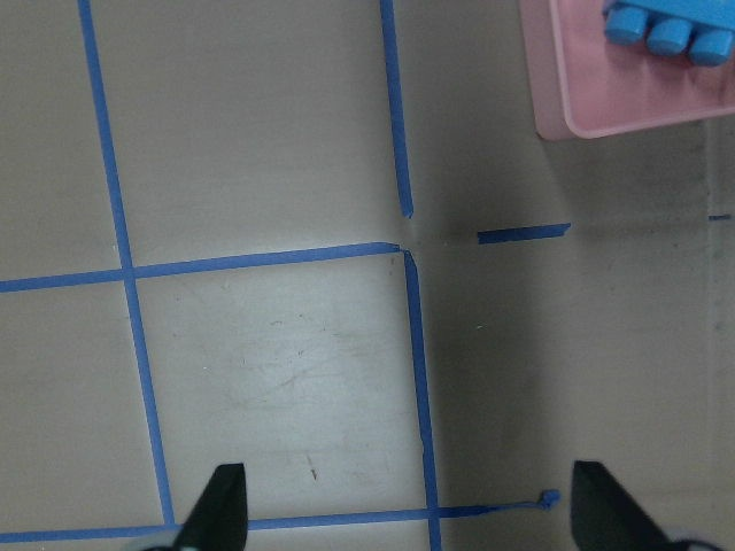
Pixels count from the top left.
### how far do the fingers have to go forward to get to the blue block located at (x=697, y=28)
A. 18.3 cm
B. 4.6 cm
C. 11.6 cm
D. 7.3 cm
A.

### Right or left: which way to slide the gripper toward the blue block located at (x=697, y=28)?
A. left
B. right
B.

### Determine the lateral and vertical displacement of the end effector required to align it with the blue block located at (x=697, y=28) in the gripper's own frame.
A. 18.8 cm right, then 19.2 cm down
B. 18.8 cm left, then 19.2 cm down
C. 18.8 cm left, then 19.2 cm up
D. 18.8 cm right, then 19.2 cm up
D.

